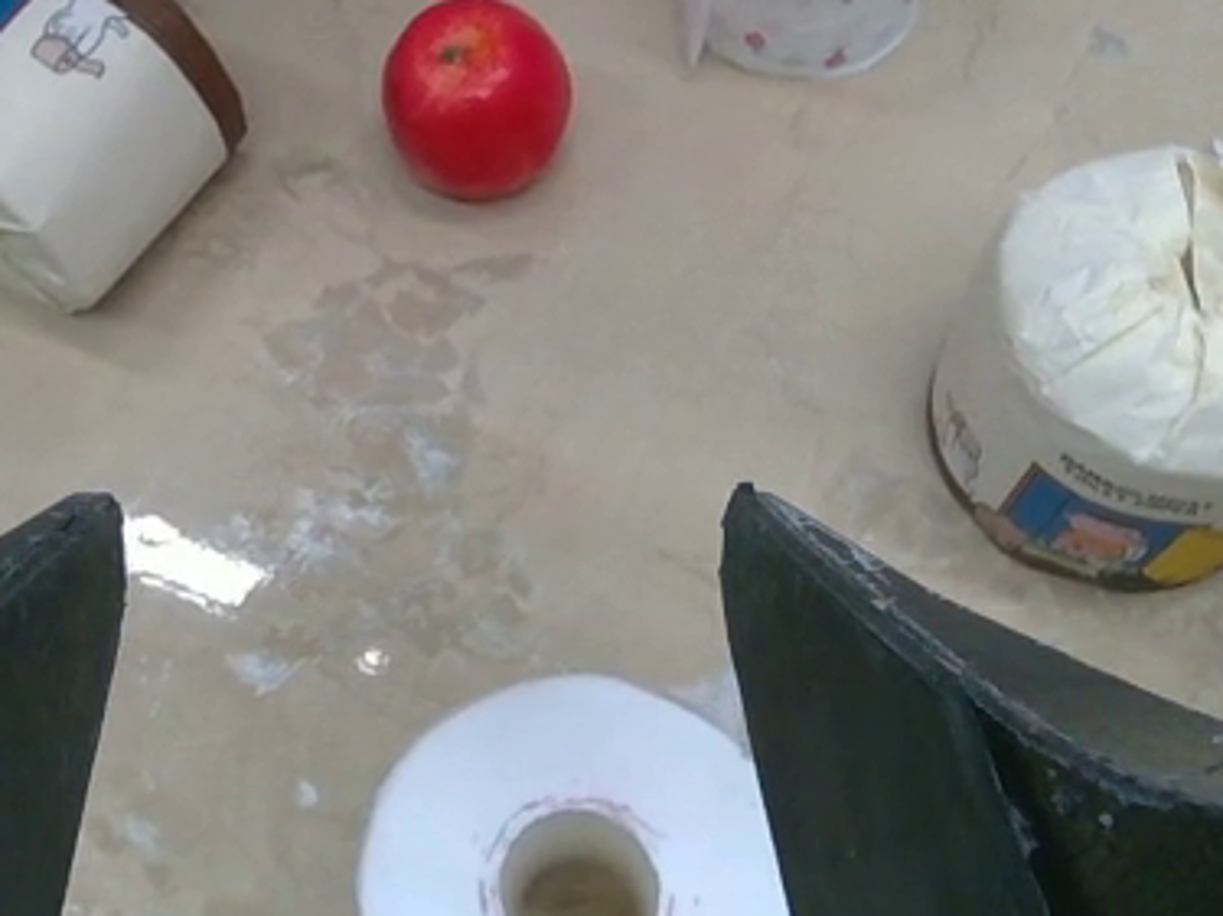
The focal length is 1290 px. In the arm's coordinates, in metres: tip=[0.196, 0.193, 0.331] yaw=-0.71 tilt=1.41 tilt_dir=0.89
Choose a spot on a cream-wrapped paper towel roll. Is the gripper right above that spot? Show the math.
Cream-wrapped paper towel roll: pixel (1198, 343)
Going straight down, the gripper lands at: (544, 841)
Gap right in the image: about 0.185 m
Gap up in the image: about 0.122 m
Image right, in the arm's axes = (cos(yaw), sin(yaw)) = (cos(-0.71), sin(-0.71)) = (0.758, -0.652)
Image up, in the arm's axes = (-sin(yaw), cos(yaw)) = (0.652, 0.758)
Move = gap right * image right + gap up * image up = 0.185 * (0.758, -0.652) + 0.122 * (0.652, 0.758) = (0.220, -0.028) m
Goal = tip + move = (0.196, 0.193) + (0.220, -0.028) = (0.416, 0.165) m
Length of the move = sqrt(0.220^2 + (-0.028)^2) = 0.222 m
Lined up (within 0.02 m)? 0.222 >= 0.02, so no
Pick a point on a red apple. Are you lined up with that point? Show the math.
Red apple: pixel (474, 76)
Going straight down, the gripper lands at: (544, 841)
Gap right in the image: about -0.017 m
Gap up in the image: about 0.286 m
Image right, in the arm's axes = (cos(yaw), sin(yaw)) = (cos(-0.71), sin(-0.71)) = (0.758, -0.652)
Image up, in the arm's axes = (-sin(yaw), cos(yaw)) = (0.652, 0.758)
Move = gap right * image right + gap up * image up = -0.017 * (0.758, -0.652) + 0.286 * (0.652, 0.758) = (0.174, 0.228) m
Goal = tip + move = (0.196, 0.193) + (0.174, 0.228) = (0.370, 0.421) m
Length of the move = sqrt(0.174^2 + 0.228^2) = 0.287 m
Lined up (within 0.02 m)? 0.287 >= 0.02, so no
